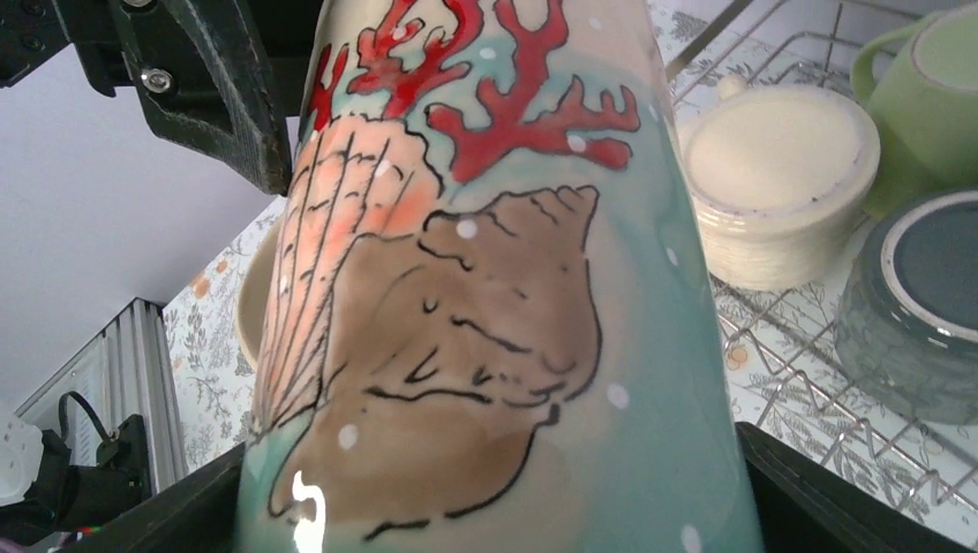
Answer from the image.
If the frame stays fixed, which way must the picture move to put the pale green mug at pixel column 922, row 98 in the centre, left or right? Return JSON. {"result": "left"}
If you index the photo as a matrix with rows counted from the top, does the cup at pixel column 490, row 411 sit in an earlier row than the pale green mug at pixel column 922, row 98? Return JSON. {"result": "no"}
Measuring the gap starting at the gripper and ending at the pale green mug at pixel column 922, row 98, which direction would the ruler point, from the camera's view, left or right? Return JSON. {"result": "right"}
